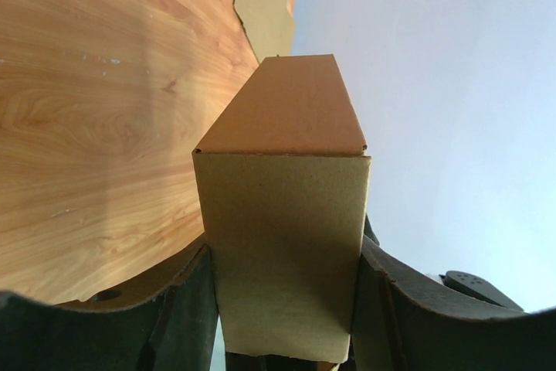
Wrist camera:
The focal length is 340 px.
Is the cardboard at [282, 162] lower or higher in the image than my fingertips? higher
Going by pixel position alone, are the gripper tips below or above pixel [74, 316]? above
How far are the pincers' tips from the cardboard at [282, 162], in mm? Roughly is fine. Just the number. 62
